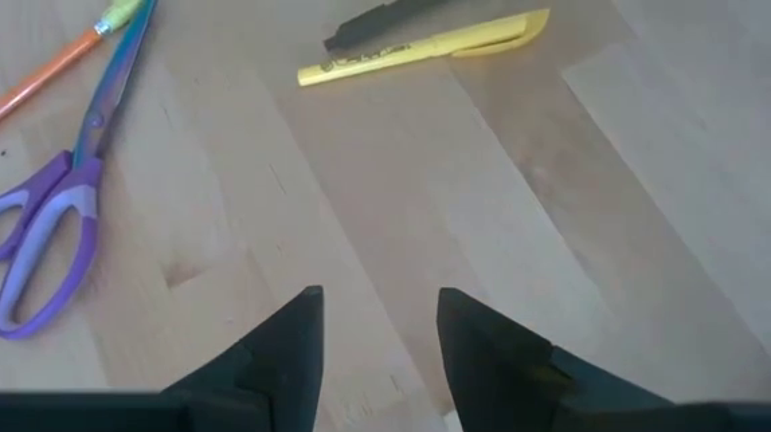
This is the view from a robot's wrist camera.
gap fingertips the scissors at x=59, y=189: 20.6 cm
